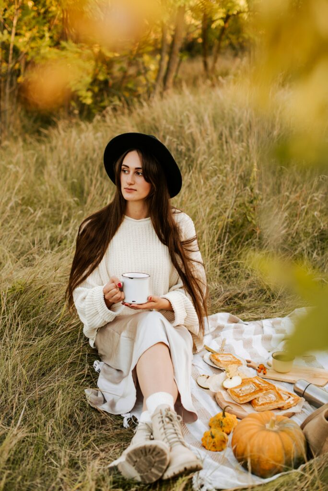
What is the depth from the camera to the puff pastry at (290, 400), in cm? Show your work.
Opposite edges: (278, 388), (299, 402)
Physical span across the view ≈ 14.9 cm
Apparent span = √((299 - 278)² + (402 - 388)²) = 25 px
Focal length ≈ 460 px
Depth = focal length × physical span / apparent span = 460 × 14.9 / 25 = 274.2 cm
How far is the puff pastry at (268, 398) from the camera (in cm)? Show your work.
Opposite edges: (254, 409), (281, 394)
Physical span across the view ≈ 17.7 cm
Apparent span = √((281 - 254)² + (409 - 394)²) = 31 px
Depth = focal length × physical span / apparent span = 460 × 17.7 / 31 = 262.6 cm
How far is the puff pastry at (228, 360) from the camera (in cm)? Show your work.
Opposite edges: (211, 361), (242, 361)
Physical span across the view ≈ 20.5 cm
Apparent span = 242 - 211 = 31 px
Depth = focal length × physical span / apparent span = 460 × 20.5 / 31 = 304.2 cm
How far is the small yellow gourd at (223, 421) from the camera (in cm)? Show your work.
Opposite edges: (212, 416), (232, 430)
Physical span across the view ≈ 12.7 cm
Apparent span = √((232 - 212)² + (430 - 416)²) = 24 px
Depth = focal length × physical span / apparent span = 460 × 12.7 / 24 = 243.4 cm
